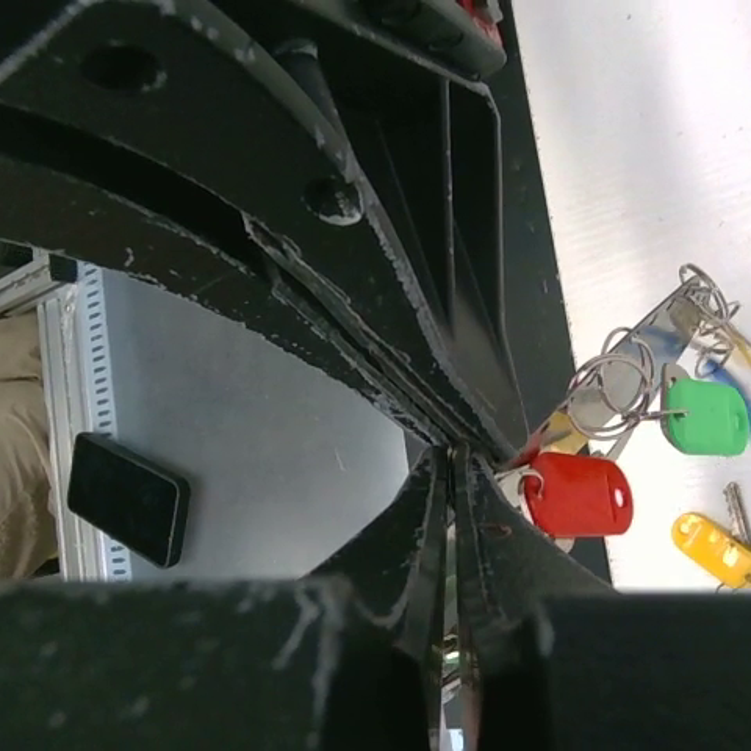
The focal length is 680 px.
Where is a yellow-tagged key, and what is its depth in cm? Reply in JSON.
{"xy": [707, 543], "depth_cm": 35.1}
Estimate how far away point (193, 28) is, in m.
0.068
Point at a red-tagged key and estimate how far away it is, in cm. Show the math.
Position in the image: (579, 493)
Edge pixels: (578, 456), (578, 535)
Apparent size = 535 − 456 = 79 px
True size ≈ 2.0 cm
Distance from the camera = focal length × true size ÷ apparent size = 680 × 2.0 ÷ 79 = 17.2 cm
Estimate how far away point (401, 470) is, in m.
0.460
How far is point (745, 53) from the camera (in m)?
0.346
